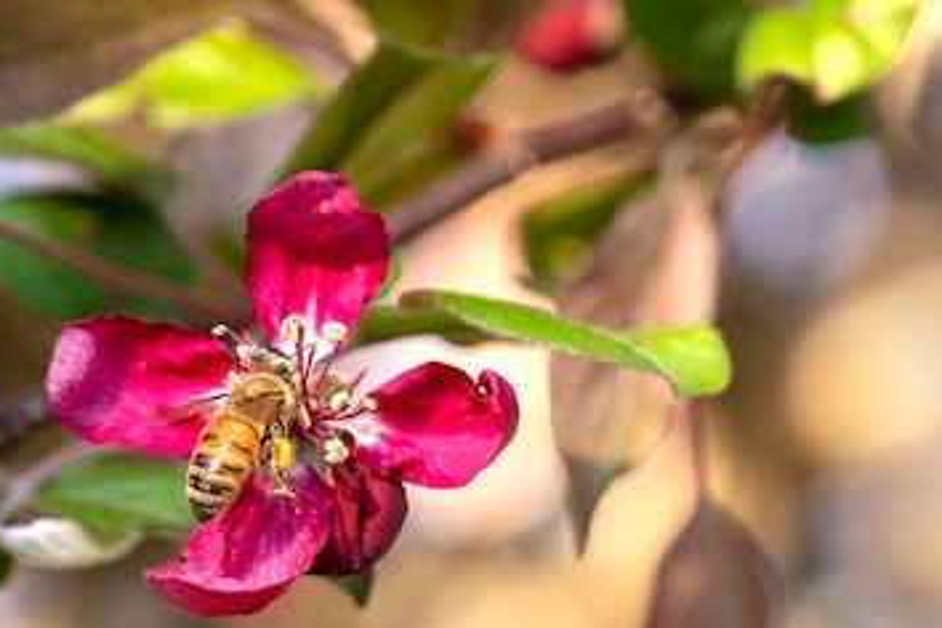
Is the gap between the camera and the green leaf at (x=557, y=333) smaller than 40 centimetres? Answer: yes
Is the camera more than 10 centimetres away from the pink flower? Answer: yes
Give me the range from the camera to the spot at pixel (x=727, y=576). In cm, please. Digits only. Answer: 25.1
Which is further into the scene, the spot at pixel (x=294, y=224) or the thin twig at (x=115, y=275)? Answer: thin twig at (x=115, y=275)
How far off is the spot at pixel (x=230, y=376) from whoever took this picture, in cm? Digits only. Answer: 18.8
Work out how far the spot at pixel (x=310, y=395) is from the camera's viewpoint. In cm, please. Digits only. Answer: 18.9
